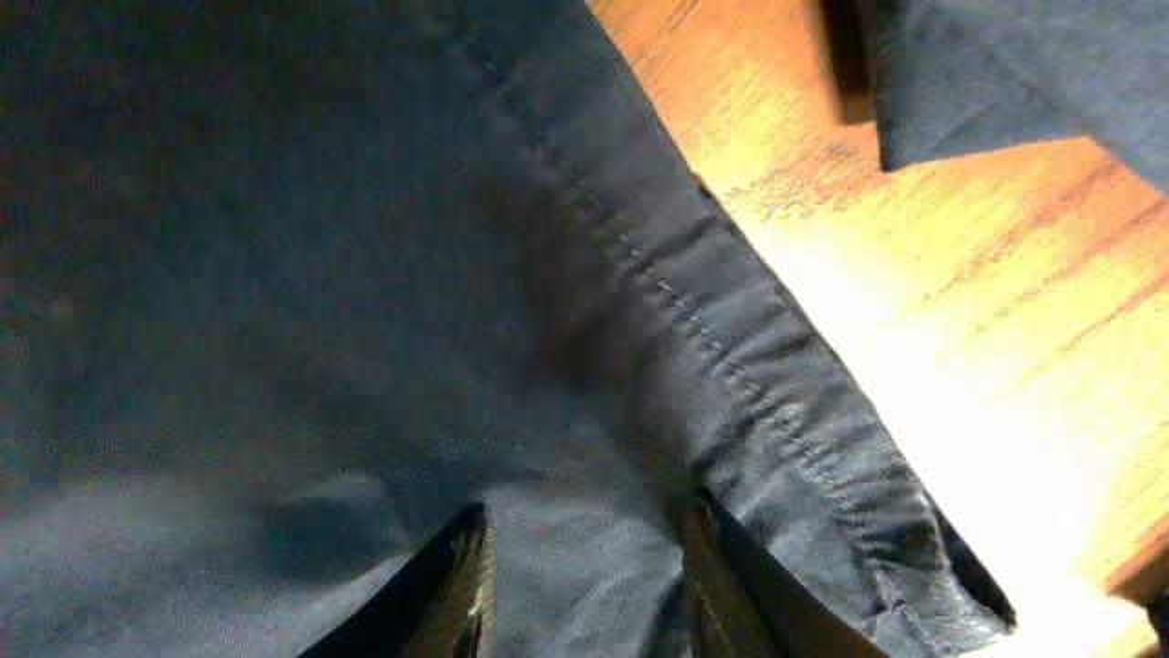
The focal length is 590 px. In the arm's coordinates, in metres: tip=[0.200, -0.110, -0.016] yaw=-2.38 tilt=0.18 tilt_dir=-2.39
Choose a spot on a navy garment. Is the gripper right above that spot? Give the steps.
Navy garment: pixel (391, 298)
Going straight down, the gripper lands at: (577, 544)
Offset right in the image ≈ -0.023 m
Offset up in the image ≈ 0.045 m
Image right, in the arm's axes = (cos(yaw), sin(yaw)) = (cos(-2.38), sin(-2.38)) = (-0.724, -0.690)
Image up, in the arm's axes = (-sin(yaw), cos(yaw)) = (0.690, -0.724)
Move = offset right * image right + offset up * image up = -0.023 * (-0.724, -0.690) + 0.045 * (0.690, -0.724) = (0.048, -0.017) m
New position = tip + move = (0.200, -0.110) + (0.048, -0.017) = (0.248, -0.127) m
Distance to move = sqrt(0.048^2 + (-0.017)^2) = 0.051 m
Lined up (within 0.02 m)? 0.051 >= 0.02, so no
